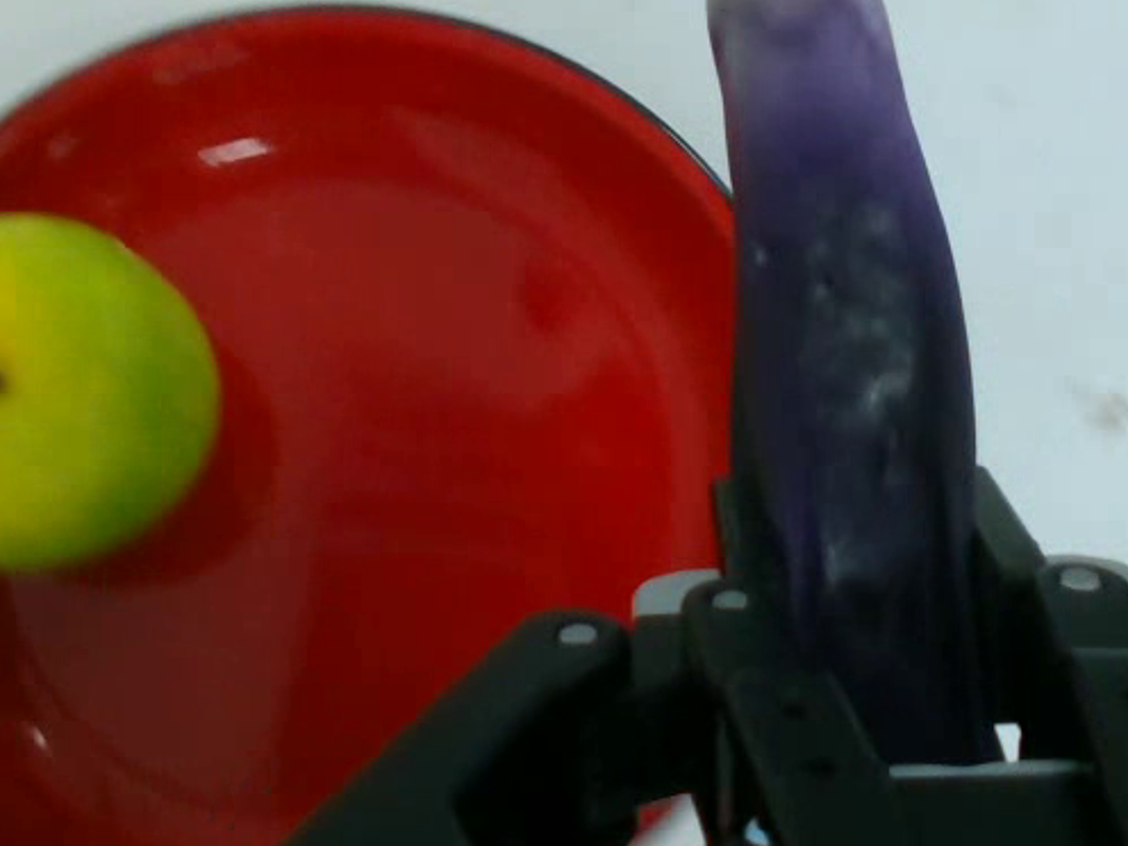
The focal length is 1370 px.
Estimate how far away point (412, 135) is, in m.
0.373
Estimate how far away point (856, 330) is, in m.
0.160
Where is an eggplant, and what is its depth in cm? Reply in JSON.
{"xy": [853, 380], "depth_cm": 16.0}
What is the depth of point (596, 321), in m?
0.369
